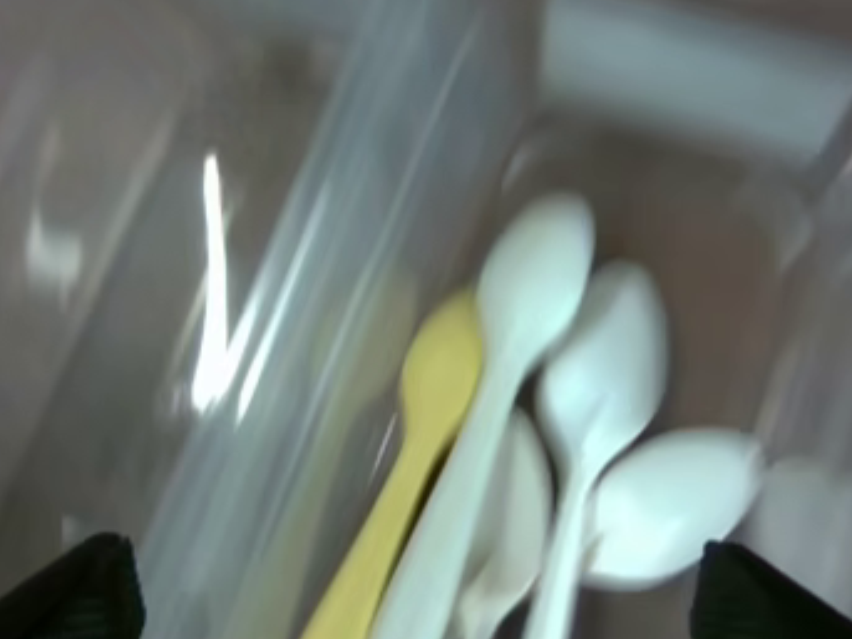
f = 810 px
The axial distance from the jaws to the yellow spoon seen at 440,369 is 5.5 inches.
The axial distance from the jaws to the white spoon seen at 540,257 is 6.1 inches.
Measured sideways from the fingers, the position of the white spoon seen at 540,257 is 1.5 inches to the right.
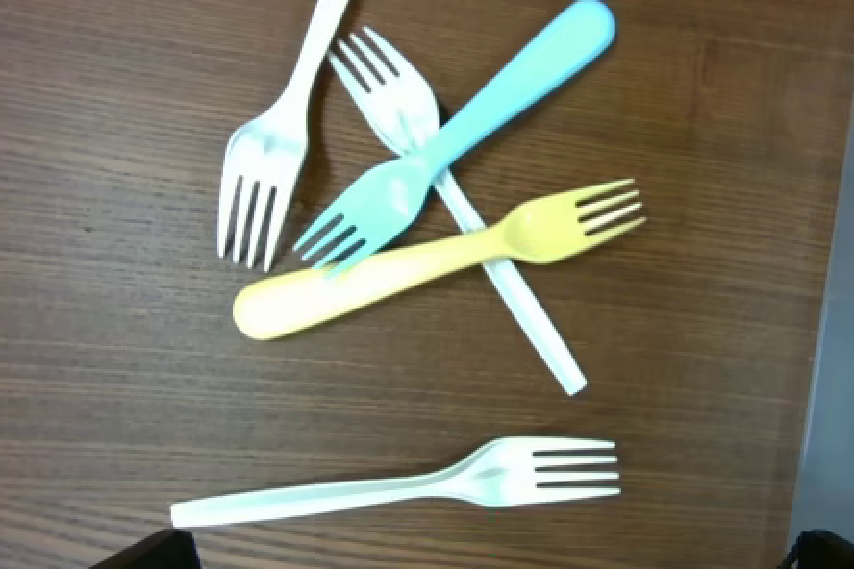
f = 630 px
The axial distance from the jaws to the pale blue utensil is 6.2 inches.
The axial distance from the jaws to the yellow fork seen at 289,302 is 5.7 inches.
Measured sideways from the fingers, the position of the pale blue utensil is 1.8 inches to the left.
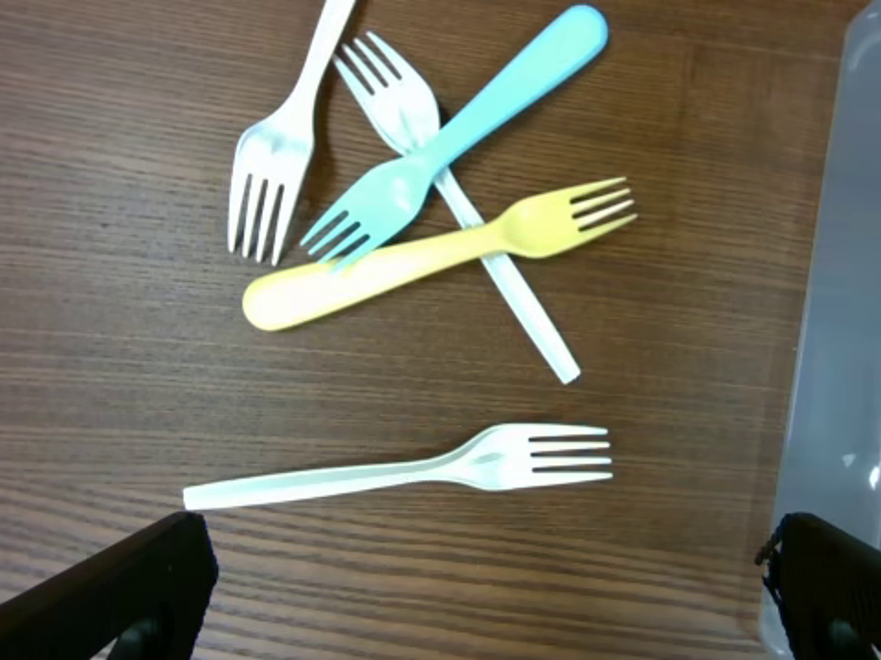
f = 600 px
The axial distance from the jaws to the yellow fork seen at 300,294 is 5.7 inches.
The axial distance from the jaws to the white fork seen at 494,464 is 4.8 inches.
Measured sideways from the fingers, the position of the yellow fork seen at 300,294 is 3.0 inches to the left.
